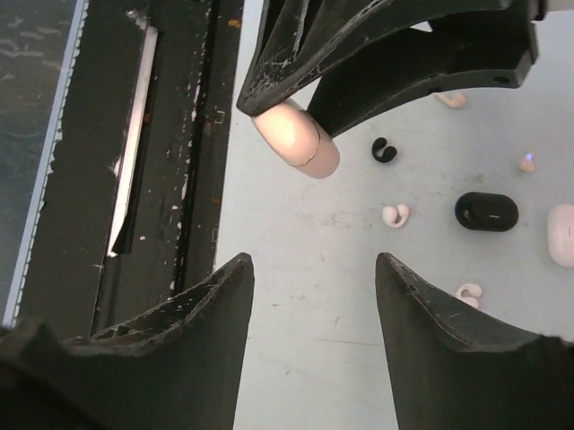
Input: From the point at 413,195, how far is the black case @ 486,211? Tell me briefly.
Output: About 72 mm.
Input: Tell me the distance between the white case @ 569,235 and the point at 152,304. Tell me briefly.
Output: Around 407 mm, point to point.
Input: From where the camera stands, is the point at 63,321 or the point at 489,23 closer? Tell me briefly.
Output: That's the point at 489,23.
